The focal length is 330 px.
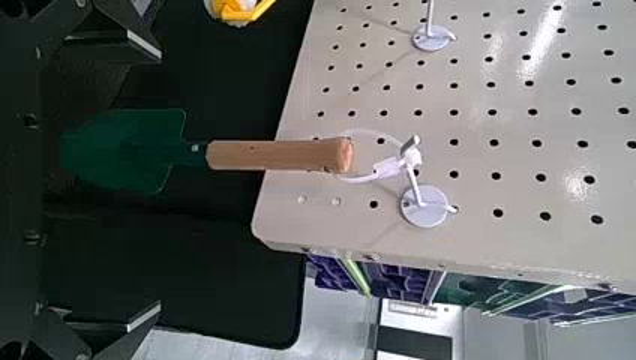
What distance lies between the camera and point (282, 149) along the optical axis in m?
0.18

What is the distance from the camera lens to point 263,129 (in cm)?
33.7

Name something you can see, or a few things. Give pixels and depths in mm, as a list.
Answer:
- tan handle [279, 153]: 182 mm
- blade [128, 150]: 217 mm

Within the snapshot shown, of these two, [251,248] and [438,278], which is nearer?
[251,248]

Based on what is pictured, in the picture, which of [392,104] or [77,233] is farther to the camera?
[77,233]

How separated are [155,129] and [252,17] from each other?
12.4 centimetres

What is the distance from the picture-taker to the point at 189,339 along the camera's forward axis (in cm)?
142.6

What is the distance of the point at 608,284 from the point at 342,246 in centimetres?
16.7

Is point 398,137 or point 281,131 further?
point 281,131

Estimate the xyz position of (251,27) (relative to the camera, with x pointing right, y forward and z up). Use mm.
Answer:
(-88, 416, 199)

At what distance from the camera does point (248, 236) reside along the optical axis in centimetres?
27.1

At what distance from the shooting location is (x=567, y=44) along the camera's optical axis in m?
0.27

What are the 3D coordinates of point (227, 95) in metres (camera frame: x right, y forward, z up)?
(-0.106, 0.374, 0.101)

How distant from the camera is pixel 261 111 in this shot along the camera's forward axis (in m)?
0.35

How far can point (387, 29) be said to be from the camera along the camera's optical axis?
332 millimetres

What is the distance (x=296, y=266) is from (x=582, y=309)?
35.0cm

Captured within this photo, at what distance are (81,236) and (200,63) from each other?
0.796 ft

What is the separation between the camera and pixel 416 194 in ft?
0.70
